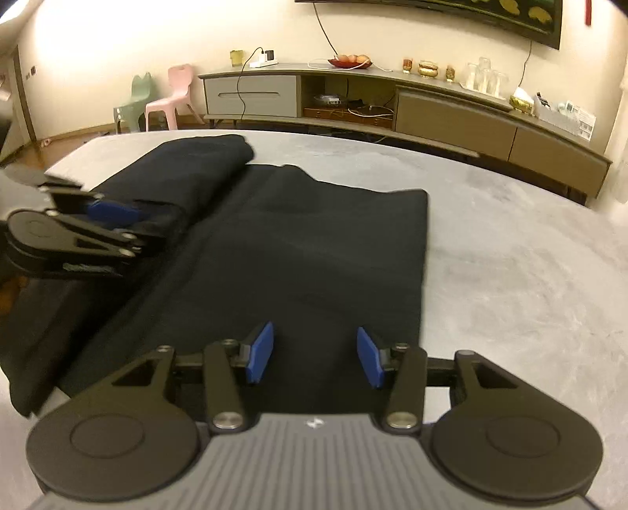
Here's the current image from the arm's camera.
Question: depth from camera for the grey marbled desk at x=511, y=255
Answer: 222 millimeters.

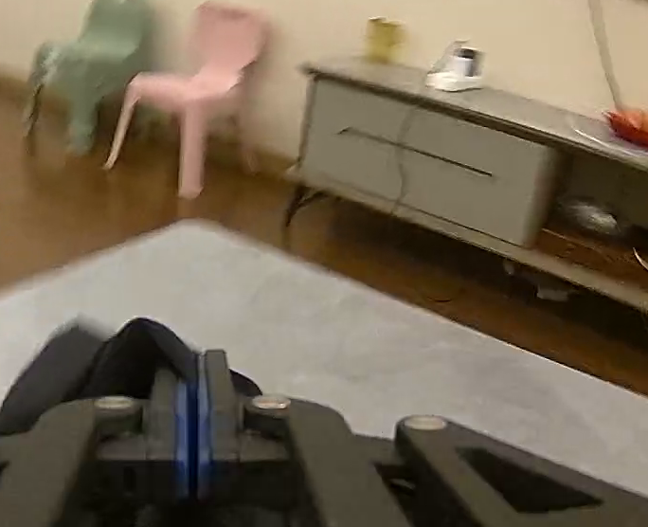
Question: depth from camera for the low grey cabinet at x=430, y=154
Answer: 1648 millimeters.

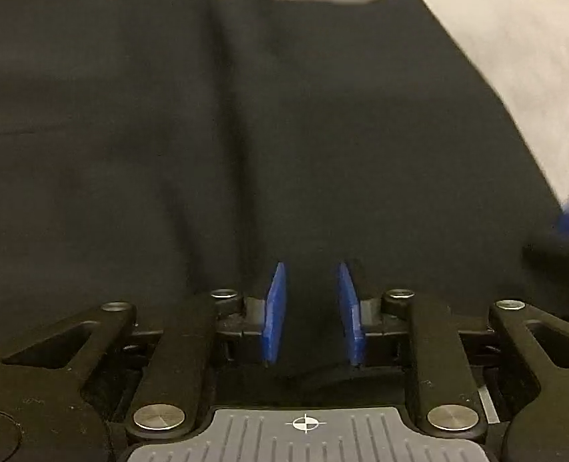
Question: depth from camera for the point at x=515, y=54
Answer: 327 millimeters.

